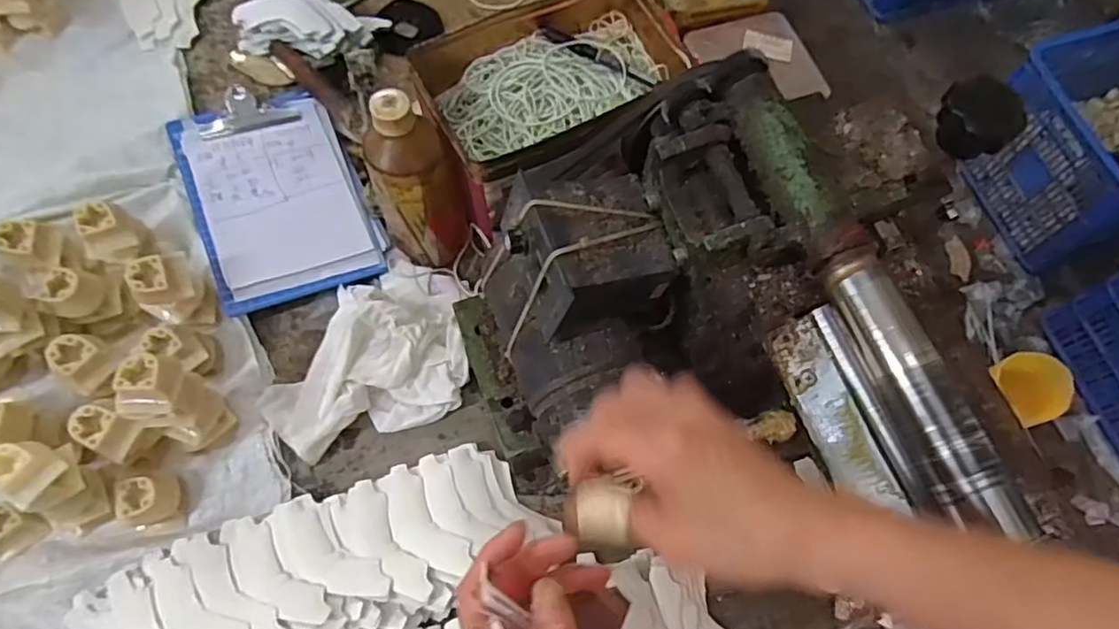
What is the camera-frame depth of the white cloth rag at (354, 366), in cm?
56.5
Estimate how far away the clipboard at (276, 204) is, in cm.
61.7
